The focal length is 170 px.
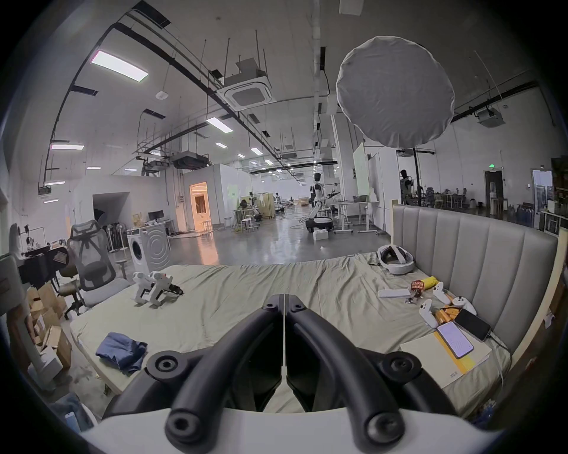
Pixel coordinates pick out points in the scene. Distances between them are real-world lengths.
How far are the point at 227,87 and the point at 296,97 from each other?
4.211 metres

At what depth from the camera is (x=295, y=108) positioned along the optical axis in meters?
6.103

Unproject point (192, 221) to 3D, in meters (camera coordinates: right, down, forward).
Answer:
(-4.361, -0.295, 7.237)

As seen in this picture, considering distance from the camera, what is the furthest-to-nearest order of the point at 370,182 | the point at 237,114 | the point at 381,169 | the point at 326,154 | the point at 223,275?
the point at 326,154, the point at 237,114, the point at 370,182, the point at 381,169, the point at 223,275

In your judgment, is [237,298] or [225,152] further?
[225,152]

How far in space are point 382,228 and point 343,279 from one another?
3.259 m

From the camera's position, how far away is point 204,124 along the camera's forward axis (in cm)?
430.4

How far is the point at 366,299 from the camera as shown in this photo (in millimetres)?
635

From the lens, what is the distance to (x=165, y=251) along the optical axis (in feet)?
8.173

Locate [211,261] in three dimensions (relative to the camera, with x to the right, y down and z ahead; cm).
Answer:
(-143.1, 67.1, 309.2)

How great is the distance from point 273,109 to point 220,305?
7.633 metres

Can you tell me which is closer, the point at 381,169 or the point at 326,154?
the point at 381,169

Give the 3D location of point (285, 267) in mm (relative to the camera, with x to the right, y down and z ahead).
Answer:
(12, 271, 1131)

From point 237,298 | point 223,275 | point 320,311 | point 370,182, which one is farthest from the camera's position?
point 370,182

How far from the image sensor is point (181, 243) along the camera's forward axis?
5.041 metres

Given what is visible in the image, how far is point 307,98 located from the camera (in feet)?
17.938

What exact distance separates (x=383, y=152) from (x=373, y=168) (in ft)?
2.986

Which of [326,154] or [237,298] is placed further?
[326,154]

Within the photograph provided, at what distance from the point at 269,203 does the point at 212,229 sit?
9.231 feet

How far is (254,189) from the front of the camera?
8.171 metres

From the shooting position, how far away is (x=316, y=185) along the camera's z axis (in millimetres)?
4155

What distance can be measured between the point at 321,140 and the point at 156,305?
7.899 m

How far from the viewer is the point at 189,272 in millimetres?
1155
